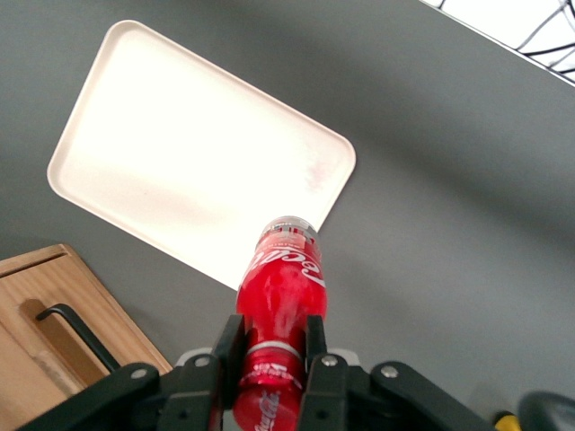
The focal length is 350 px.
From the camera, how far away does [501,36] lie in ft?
1.528

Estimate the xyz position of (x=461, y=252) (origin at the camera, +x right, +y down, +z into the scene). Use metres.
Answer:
(0.249, 0.055, 0.507)

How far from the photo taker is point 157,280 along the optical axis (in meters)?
0.520

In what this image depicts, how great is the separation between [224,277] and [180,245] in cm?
8.0

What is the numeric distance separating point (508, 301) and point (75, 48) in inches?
28.42

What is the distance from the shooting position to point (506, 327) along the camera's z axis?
524 mm

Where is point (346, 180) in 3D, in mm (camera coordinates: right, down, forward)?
(77, -50, 490)

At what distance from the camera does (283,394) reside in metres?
0.116

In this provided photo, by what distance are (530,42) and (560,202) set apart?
0.746 feet

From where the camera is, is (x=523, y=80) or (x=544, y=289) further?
(x=544, y=289)

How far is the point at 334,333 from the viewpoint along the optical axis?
528 mm

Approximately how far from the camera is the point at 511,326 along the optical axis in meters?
0.523

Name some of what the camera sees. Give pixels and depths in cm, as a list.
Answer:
- small red plastic coke bottle (280, 296): 16.0 cm

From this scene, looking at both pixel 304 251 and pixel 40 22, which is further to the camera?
pixel 40 22

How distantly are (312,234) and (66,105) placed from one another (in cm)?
43.7

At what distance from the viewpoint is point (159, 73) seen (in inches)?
18.68

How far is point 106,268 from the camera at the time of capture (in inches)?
20.42
